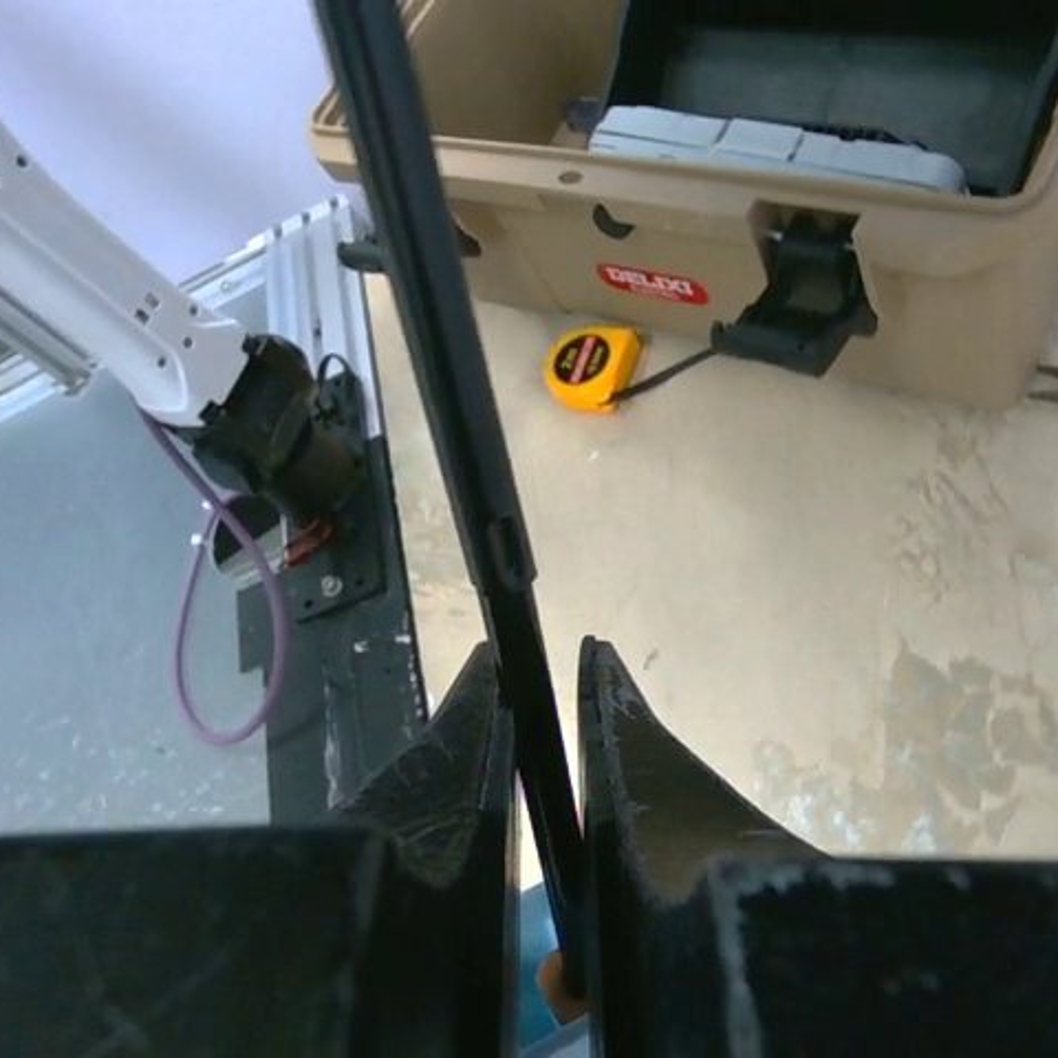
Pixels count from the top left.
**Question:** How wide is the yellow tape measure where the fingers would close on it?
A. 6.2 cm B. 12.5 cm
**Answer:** A

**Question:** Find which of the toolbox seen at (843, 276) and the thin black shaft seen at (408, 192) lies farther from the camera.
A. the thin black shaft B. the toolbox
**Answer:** B

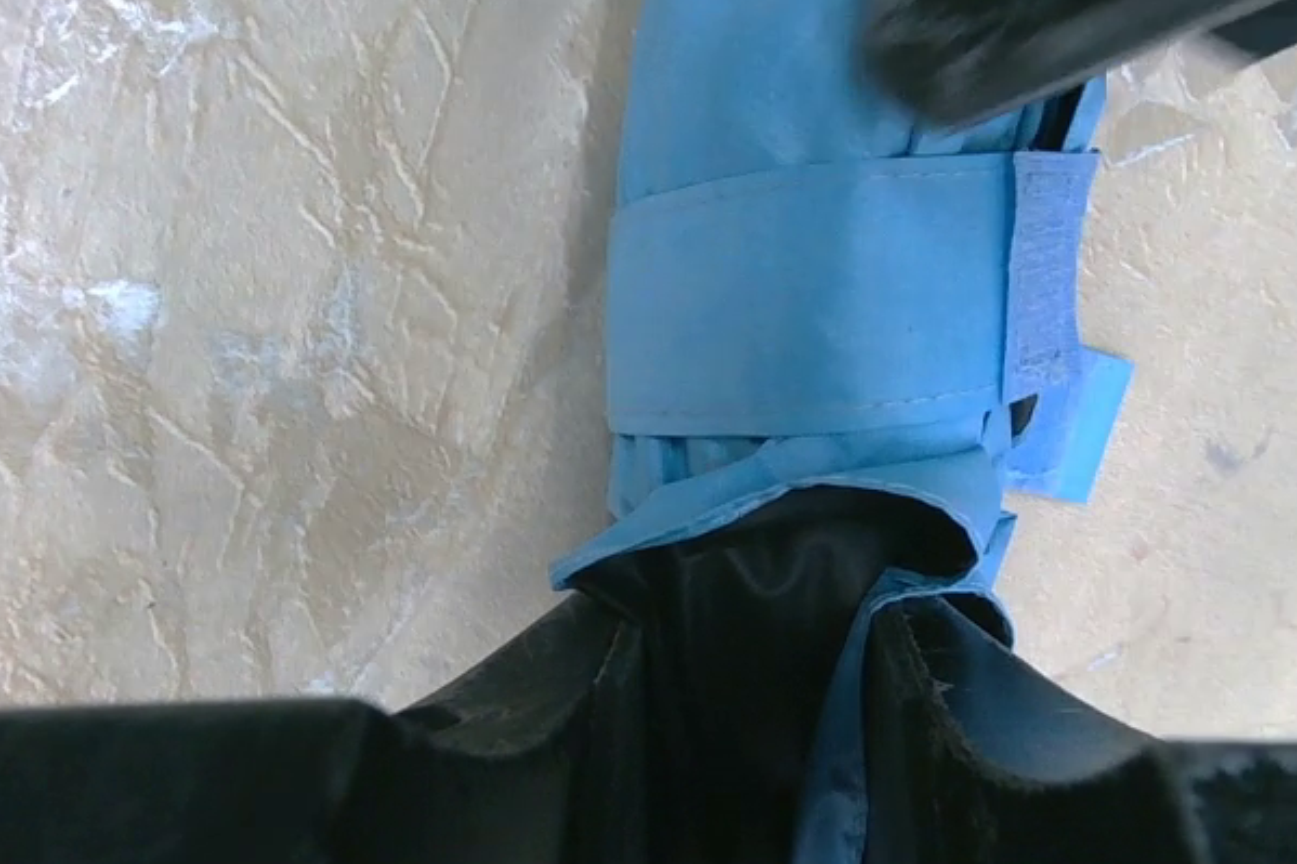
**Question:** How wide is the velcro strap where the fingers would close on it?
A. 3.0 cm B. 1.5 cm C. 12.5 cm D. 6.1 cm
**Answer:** A

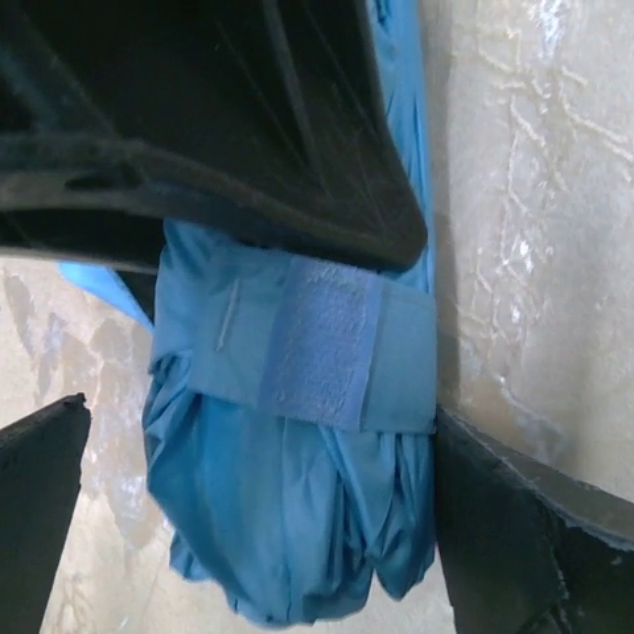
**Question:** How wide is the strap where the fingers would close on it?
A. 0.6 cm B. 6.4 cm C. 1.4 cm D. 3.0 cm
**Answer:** D

